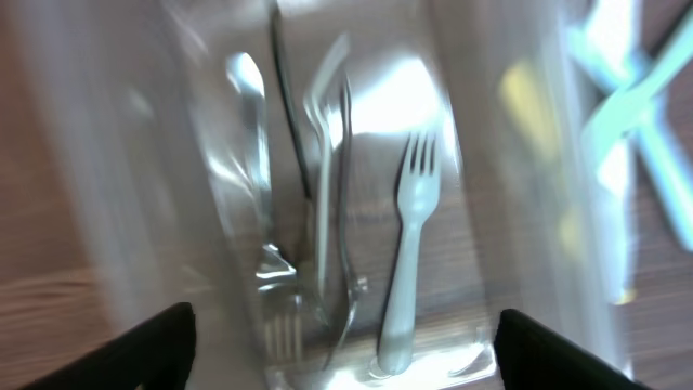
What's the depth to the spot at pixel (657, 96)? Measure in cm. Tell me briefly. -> From the lens, the spot at pixel (657, 96) is about 22.9 cm away.
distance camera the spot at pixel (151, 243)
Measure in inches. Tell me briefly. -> The estimated depth of the spot at pixel (151, 243) from the camera is 9.4 in.
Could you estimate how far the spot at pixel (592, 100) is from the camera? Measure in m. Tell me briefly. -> The spot at pixel (592, 100) has a depth from the camera of 0.219 m.
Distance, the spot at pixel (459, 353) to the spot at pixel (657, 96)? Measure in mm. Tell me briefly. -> The spot at pixel (459, 353) and the spot at pixel (657, 96) are 217 mm apart.
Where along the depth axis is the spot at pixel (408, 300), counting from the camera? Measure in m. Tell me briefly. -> Looking through the camera, the spot at pixel (408, 300) is about 0.243 m away.
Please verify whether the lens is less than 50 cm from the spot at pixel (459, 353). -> Yep
